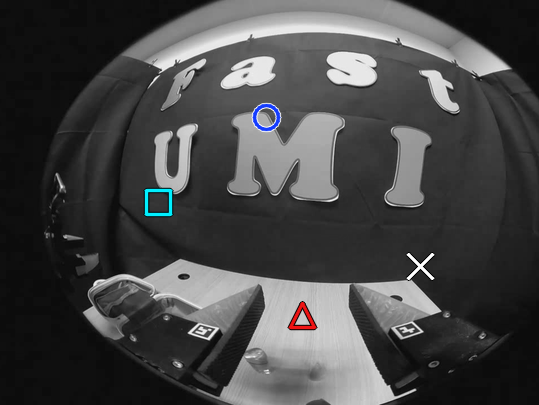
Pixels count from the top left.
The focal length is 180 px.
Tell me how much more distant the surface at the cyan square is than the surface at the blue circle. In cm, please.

roughly 18.0 centimetres

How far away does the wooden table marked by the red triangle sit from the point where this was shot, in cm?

roughly 44.5 centimetres

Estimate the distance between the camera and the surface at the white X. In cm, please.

roughly 47.0 centimetres

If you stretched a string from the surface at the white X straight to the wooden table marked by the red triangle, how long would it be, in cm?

roughly 49.4 centimetres

